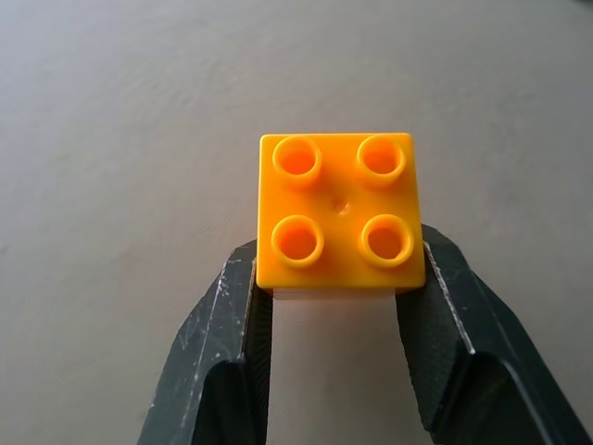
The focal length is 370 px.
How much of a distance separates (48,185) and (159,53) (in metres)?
0.076

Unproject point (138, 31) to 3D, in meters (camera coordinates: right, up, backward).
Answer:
(-0.074, 0.090, -0.169)

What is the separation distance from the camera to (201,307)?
0.070 m

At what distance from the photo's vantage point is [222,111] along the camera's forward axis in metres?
0.150

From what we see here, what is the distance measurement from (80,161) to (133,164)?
0.021 metres

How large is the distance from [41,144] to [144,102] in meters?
0.043

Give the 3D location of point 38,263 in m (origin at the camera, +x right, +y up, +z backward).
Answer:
(-0.086, -0.013, -0.119)

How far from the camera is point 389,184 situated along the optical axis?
0.249 ft

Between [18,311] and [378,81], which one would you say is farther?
[378,81]

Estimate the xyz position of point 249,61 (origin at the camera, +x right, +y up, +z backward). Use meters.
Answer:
(-0.021, 0.072, -0.161)

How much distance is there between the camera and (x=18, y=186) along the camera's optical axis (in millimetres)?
133

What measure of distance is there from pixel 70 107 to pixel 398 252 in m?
0.148

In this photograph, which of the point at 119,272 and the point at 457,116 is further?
the point at 457,116

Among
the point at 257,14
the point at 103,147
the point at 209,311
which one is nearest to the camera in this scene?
the point at 209,311

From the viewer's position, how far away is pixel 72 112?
0.487ft

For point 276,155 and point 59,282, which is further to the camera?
point 59,282

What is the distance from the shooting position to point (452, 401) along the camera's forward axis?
6.2 centimetres

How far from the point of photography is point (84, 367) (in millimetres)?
102

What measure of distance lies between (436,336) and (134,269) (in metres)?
0.093

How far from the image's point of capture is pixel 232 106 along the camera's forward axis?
0.495 ft

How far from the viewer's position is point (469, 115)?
5.76 inches

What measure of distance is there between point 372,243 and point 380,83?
10.4 cm

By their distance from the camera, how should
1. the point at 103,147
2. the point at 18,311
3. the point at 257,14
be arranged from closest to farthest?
the point at 18,311, the point at 103,147, the point at 257,14
